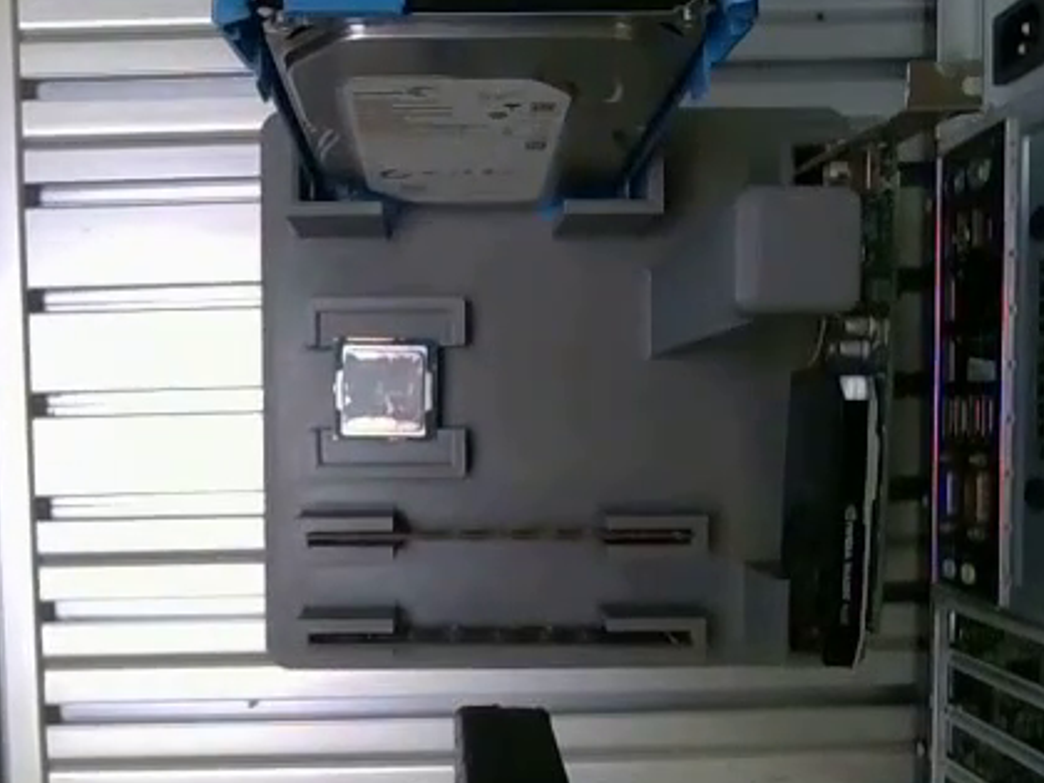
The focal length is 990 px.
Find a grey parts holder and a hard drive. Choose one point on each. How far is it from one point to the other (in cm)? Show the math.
Grey parts holder: pixel (607, 523), depth ≈ 35.3 cm
Hard drive: pixel (478, 73), depth ≈ 23.6 cm
Offset across the image ≈ 12.6 cm
Depth offset = 35.3 - 23.6 = 11.7 cm
Straight-line distance = sqrt(offset across the image^2 + depth offset^2) = sqrt(12.6^2 + 11.7^2) = 17.2 cm
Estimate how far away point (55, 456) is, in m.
0.37
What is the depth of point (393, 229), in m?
0.36
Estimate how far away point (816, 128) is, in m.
0.36
